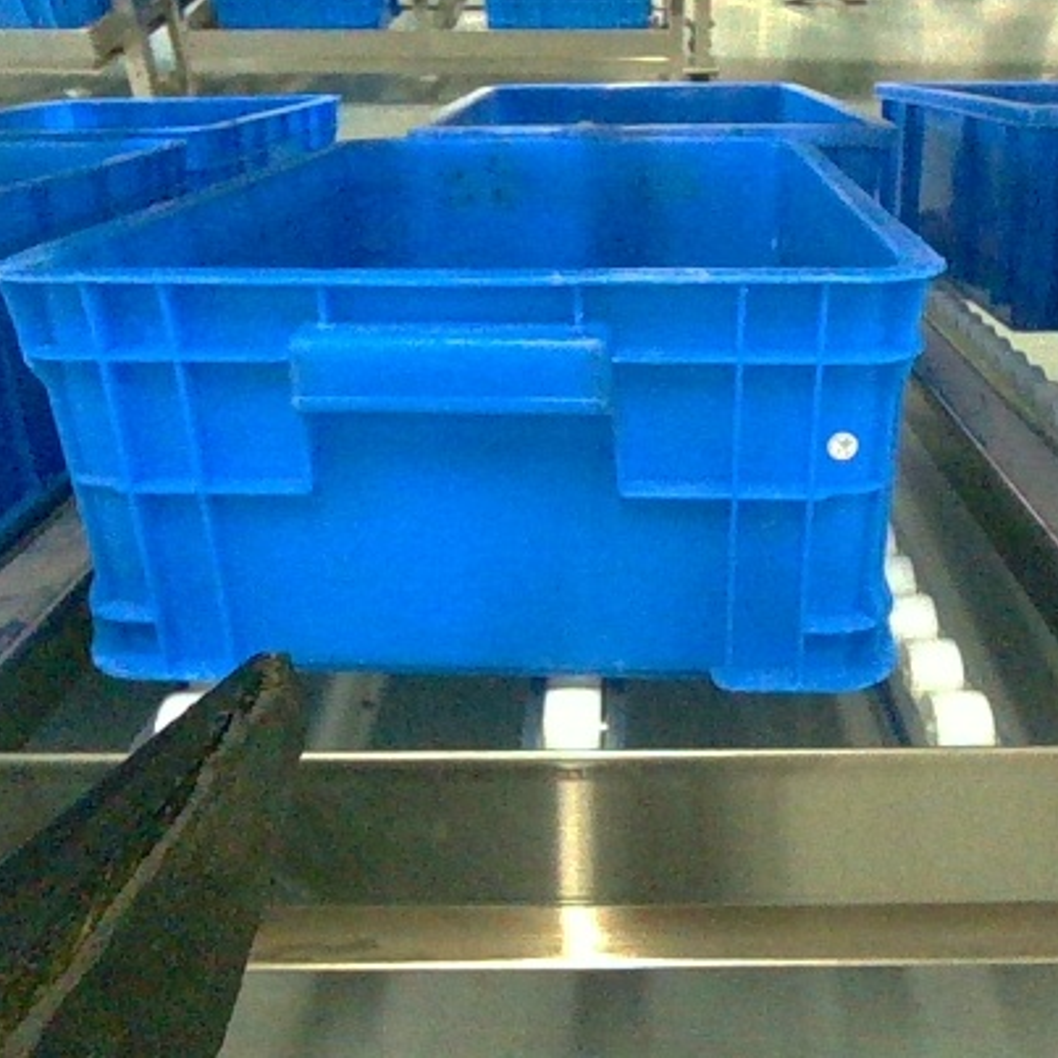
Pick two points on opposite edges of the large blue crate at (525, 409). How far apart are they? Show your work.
Real size ~ 29.0 cm
Edges: (54, 401), (896, 416)
Apparent size = sqrt((896 - 54)**2 + (416 - 401)**2) = 842 px
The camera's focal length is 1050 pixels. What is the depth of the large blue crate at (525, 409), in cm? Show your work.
Distance = focal length * real size / apparent size = 1050 * 29.0 / 842 = 36.2 cm
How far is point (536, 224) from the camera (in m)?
0.747
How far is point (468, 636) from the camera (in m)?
0.393
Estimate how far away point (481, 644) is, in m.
0.394
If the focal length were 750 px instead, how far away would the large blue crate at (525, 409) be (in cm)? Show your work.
Distance = focal length * real size / apparent size = 750 * 29.0 / 842 = 25.8 cm
